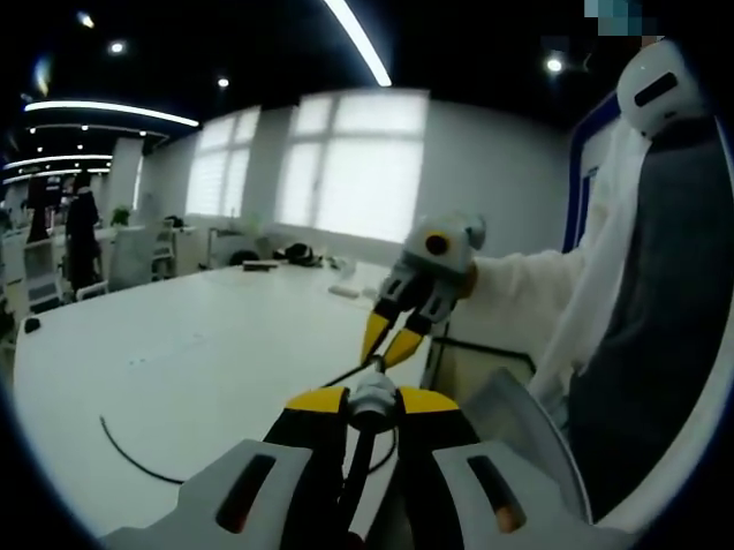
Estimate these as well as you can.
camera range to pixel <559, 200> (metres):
1.817
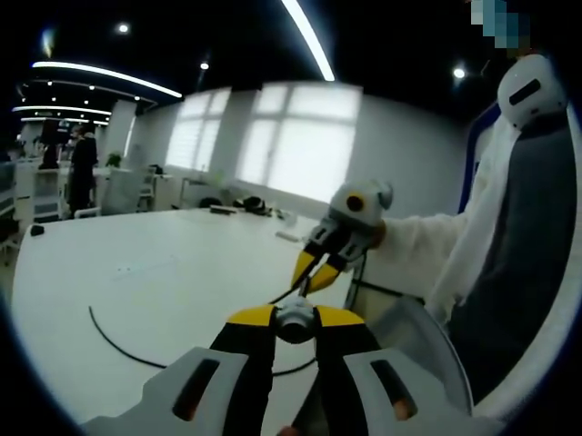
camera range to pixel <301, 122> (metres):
2.458
